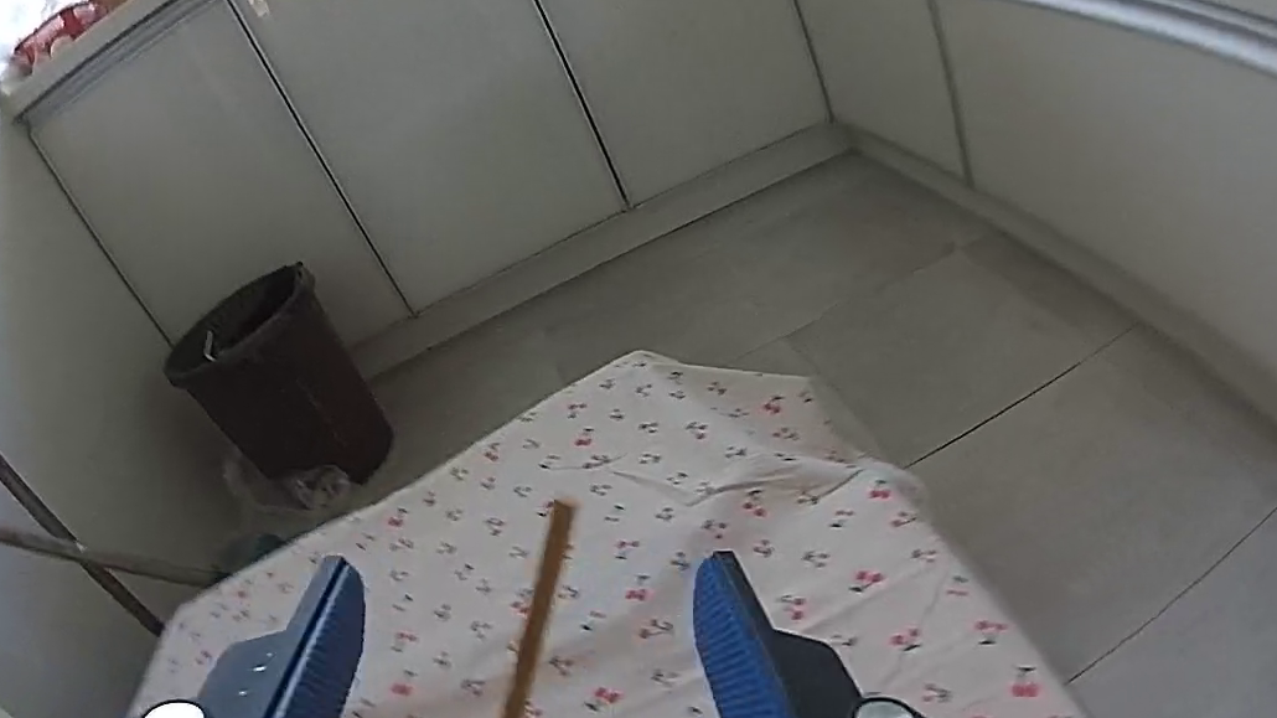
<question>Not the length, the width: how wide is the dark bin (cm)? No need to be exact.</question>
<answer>22</answer>
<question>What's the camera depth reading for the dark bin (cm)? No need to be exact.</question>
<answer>98</answer>
